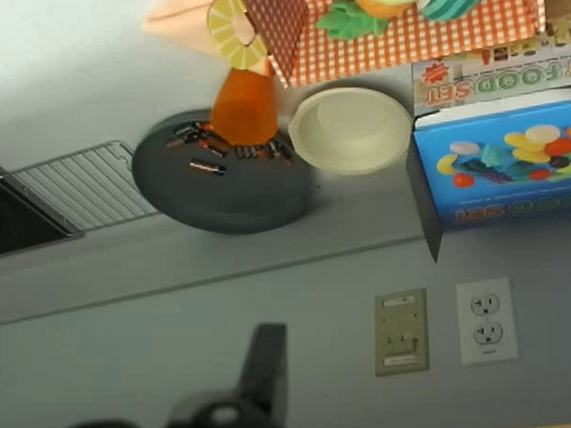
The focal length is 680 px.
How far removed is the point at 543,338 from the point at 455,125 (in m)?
0.304

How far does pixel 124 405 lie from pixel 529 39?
75.0cm

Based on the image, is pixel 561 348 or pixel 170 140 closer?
pixel 561 348

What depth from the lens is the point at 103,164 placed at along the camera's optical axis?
1019 mm

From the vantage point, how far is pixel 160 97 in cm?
90.0

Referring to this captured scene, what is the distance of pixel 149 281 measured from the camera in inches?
44.41

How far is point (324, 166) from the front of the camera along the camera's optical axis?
0.937 meters

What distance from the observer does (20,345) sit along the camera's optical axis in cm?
119.0

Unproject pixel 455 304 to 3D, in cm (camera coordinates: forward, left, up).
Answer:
(85.6, -21.8, -11.6)

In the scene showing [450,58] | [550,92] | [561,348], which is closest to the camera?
[550,92]

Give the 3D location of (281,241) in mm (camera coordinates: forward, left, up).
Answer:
(1043, 6, -43)

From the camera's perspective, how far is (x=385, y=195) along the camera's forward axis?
99.8 centimetres

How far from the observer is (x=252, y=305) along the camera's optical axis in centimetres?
100.8

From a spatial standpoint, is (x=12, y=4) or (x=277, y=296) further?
(x=277, y=296)

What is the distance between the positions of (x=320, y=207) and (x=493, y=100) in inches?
17.21

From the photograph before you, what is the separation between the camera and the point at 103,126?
955mm

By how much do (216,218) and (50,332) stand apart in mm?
369

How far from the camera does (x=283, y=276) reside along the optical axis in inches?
39.79

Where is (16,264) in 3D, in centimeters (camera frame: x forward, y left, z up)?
(127.0, 48.4, -9.3)

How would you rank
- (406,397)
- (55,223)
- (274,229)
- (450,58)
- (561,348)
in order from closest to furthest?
(450,58) → (561,348) → (406,397) → (274,229) → (55,223)

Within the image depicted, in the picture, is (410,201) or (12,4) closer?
(12,4)

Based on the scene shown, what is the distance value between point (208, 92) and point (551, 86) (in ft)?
1.414

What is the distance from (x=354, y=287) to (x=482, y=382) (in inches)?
9.07
